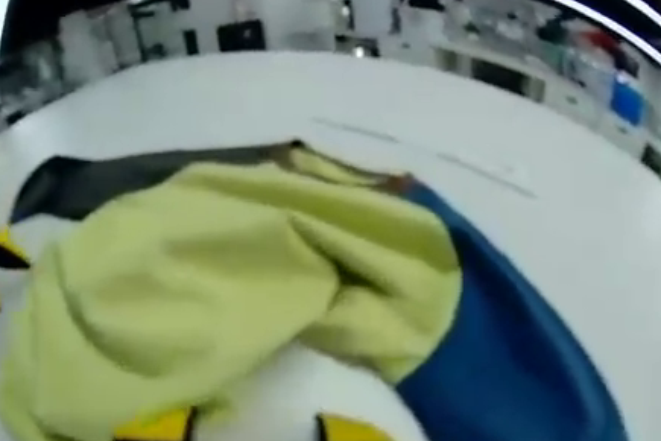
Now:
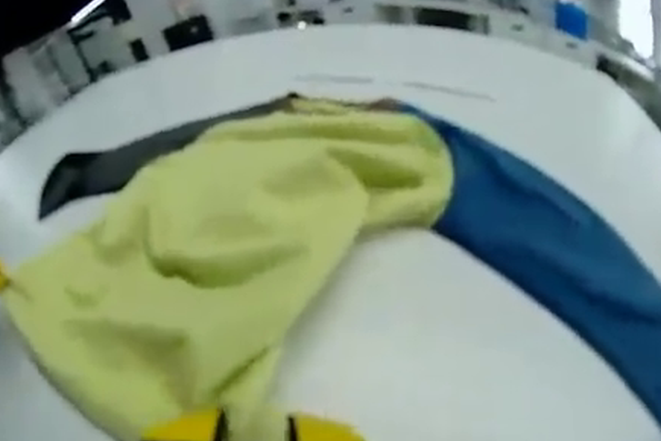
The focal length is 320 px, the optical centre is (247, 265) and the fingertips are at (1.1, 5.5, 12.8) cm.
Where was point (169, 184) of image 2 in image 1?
[123, 229]
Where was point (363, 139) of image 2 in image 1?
[346, 227]
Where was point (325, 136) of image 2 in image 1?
[305, 211]
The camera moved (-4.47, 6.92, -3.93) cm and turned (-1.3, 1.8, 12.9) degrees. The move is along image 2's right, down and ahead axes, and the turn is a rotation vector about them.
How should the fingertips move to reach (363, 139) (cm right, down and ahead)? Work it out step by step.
Match in image 1: (346, 227)
Lens distortion: too large to triangulate
Estimated depth ≈ 24.9 cm
Right of the camera ≈ 10.1 cm
Down from the camera ≈ -11.0 cm
Offset = (right, down, depth) - fingertips = (10.1, -11.0, 24.9) - (1.1, 5.5, 12.8) = (9.0, -16.5, 12.1) cm
Would the fingertips close on that exact spot? no
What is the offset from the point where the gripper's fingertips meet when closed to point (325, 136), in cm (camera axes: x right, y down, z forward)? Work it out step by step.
Match in image 1: (305, 211)
Lens distortion: too large to triangulate
Estimated depth ≈ 27.0 cm
Right of the camera ≈ 7.2 cm
Down from the camera ≈ -11.9 cm
Offset = (right, down, depth) - fingertips = (7.2, -11.9, 27.0) - (1.1, 5.5, 12.8) = (6.1, -17.4, 14.2) cm
Would the fingertips close on that exact spot? no
